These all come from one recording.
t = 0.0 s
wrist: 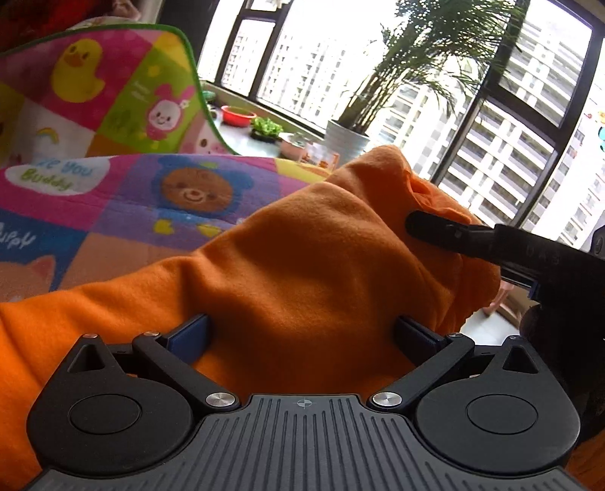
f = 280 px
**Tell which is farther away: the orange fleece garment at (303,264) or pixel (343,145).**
Pixel (343,145).

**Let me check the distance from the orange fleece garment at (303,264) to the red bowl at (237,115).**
Approximately 248.9 centimetres.

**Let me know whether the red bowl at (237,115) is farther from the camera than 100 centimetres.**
Yes.

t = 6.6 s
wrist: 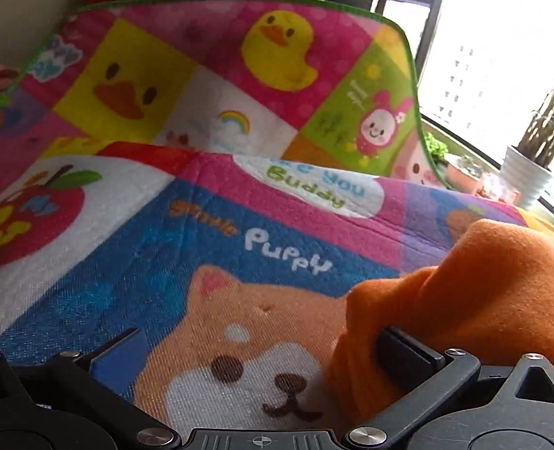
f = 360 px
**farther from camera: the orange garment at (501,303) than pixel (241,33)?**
No.

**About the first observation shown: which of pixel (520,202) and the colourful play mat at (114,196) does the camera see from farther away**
Pixel (520,202).

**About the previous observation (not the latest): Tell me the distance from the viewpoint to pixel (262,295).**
Approximately 13.1 centimetres.

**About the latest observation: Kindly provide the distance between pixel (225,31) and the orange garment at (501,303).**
Approximately 51.1 centimetres.

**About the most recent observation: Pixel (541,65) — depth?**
Approximately 165.2 centimetres.

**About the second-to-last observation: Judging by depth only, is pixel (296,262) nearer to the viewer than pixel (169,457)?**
No.

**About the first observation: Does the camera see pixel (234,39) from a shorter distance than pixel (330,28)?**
No.

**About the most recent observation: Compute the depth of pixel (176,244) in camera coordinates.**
Approximately 22.8 centimetres.

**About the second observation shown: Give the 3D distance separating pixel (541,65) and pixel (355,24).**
Approximately 206.3 centimetres.

